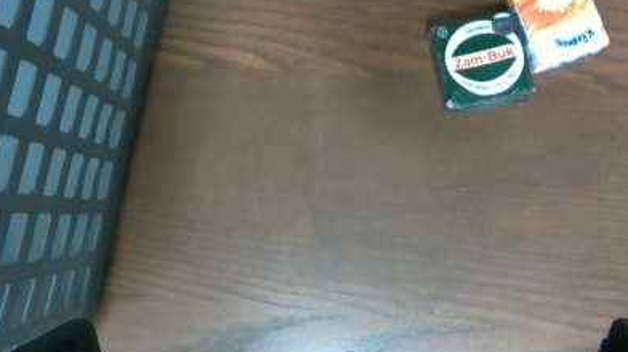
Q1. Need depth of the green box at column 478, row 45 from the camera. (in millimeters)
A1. Close to 373 millimeters.

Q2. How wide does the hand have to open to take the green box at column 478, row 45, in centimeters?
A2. Maybe 6.6 centimeters.

